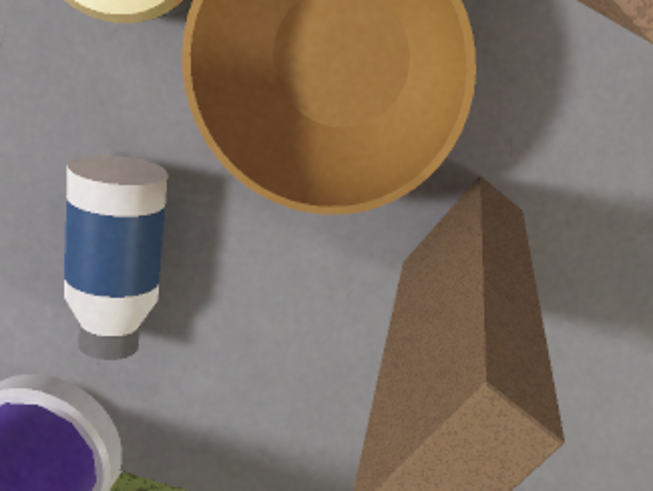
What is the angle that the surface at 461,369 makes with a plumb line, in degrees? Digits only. 0
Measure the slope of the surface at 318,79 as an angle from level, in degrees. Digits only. 0
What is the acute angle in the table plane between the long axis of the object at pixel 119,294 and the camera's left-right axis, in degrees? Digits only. 81
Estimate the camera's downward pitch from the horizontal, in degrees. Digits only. 69
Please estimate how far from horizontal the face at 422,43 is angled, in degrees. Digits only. 39
